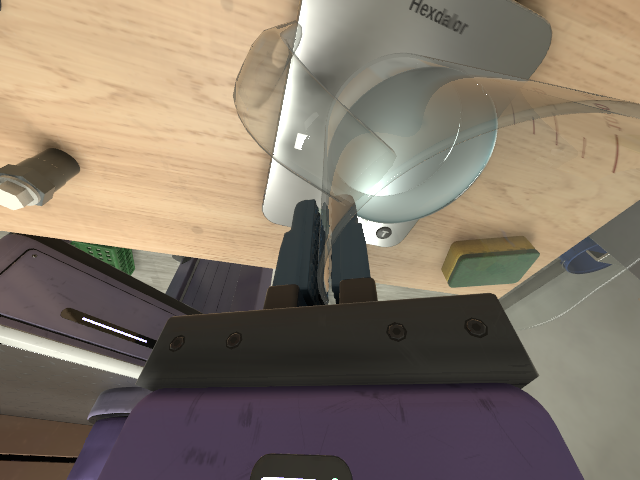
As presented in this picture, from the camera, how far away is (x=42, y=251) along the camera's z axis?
35.5 centimetres

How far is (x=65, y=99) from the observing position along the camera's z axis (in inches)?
7.66

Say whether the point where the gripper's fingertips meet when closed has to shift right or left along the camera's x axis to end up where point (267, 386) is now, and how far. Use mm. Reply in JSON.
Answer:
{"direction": "left", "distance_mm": 18}

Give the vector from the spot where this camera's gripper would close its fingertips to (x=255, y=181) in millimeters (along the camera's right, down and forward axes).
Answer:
(-72, -53, 120)

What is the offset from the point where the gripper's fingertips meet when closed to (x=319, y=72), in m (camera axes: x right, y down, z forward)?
(-0.006, -0.110, 0.040)

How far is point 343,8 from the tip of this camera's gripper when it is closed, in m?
0.135

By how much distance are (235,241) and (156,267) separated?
1.717 meters

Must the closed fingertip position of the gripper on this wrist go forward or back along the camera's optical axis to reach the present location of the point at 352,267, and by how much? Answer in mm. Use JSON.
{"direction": "back", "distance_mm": 48}

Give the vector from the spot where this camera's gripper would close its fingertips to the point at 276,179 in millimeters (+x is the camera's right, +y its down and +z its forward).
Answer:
(-47, -49, 98)

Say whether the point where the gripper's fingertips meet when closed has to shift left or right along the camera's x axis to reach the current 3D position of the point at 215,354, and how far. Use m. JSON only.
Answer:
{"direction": "left", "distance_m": 0.033}

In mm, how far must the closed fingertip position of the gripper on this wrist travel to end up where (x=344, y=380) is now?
86

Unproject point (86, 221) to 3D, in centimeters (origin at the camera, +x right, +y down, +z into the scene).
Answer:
(-27.2, -2.2, 28.3)

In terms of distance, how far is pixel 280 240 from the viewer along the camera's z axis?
31.2 centimetres

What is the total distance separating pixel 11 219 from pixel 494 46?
497mm

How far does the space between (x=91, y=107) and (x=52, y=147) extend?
0.215 feet

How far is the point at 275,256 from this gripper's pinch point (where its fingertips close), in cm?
21.5

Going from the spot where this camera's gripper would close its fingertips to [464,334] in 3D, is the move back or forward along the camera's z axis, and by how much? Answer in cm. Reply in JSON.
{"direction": "back", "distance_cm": 7.5}

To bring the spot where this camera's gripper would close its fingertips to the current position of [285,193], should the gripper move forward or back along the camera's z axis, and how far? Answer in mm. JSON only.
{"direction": "forward", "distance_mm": 110}

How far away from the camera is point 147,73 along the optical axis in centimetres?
18.4

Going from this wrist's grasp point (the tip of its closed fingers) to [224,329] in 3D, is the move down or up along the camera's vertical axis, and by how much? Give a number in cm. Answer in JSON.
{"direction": "down", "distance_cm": 3.4}
